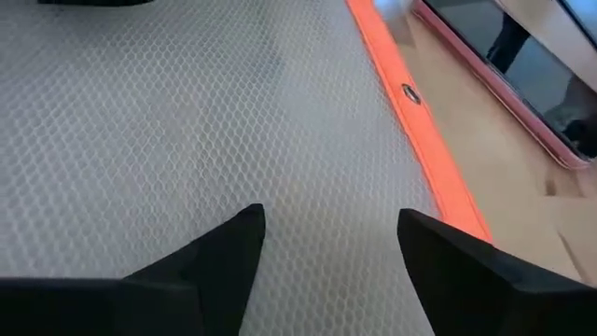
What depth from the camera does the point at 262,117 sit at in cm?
13.6

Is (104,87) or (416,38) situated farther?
(416,38)

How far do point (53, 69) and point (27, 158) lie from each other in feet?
0.14

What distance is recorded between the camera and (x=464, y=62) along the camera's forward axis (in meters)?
0.20

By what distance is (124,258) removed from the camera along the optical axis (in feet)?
0.31

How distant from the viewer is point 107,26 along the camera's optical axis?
0.448 ft

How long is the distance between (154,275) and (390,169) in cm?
11.0

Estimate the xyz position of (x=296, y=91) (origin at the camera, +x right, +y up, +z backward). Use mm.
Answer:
(-2, 39, -148)

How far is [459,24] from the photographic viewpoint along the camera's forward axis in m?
0.21

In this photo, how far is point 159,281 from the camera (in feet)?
0.19

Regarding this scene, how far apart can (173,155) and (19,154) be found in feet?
0.16

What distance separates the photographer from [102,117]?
4.57 inches

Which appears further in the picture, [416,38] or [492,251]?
[416,38]

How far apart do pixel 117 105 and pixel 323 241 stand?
0.322ft

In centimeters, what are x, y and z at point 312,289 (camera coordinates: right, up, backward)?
(0.4, -4.2, -10.6)

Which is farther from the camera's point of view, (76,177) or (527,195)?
(527,195)

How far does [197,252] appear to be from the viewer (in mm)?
70
